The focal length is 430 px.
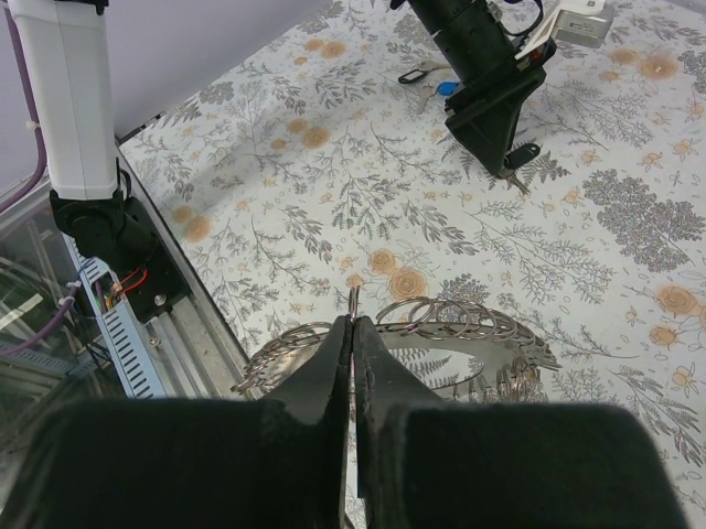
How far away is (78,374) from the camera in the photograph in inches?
32.01

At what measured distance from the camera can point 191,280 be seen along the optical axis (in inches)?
20.90

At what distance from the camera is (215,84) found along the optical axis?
27.58 inches

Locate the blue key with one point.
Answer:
(447, 89)

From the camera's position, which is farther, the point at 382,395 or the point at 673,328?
the point at 673,328

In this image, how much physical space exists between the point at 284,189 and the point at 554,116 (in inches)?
13.65

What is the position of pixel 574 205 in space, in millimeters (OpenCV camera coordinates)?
(233, -69, 460)

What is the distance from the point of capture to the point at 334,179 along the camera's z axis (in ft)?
1.810

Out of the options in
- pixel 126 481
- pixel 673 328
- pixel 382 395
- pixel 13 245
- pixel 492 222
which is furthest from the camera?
pixel 13 245

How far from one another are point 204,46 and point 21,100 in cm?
28.8

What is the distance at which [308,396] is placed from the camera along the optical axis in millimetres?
80

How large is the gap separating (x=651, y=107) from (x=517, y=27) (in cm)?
22.2

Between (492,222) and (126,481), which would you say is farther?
(492,222)

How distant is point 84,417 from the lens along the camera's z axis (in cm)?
3.4

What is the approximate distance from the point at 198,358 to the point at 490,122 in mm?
401

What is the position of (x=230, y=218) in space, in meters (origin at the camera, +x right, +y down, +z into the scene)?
(-0.165, -0.066, 0.561)

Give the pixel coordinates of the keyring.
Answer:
(474, 345)

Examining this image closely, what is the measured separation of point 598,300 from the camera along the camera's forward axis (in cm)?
40.9

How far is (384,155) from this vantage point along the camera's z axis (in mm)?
550
